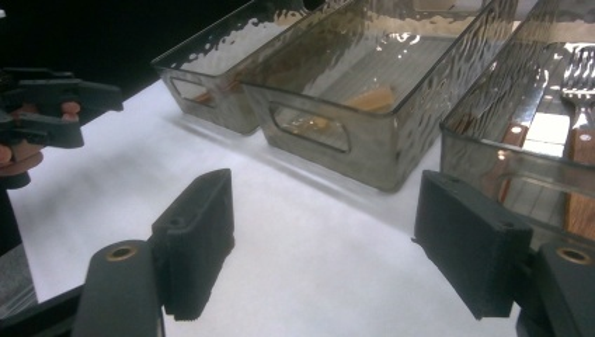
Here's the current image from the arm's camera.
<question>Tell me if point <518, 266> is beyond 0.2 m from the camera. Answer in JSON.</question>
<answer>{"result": false}</answer>
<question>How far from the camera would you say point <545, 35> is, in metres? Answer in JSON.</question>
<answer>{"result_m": 0.288}</answer>
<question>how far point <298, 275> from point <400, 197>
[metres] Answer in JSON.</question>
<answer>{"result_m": 0.097}</answer>
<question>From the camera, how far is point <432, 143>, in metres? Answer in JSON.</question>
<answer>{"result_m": 0.258}</answer>
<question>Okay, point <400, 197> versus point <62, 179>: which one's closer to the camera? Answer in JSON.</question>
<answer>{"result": "point <400, 197>"}</answer>
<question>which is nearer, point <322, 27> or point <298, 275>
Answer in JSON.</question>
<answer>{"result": "point <298, 275>"}</answer>
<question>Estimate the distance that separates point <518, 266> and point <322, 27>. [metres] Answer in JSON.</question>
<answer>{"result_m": 0.320}</answer>
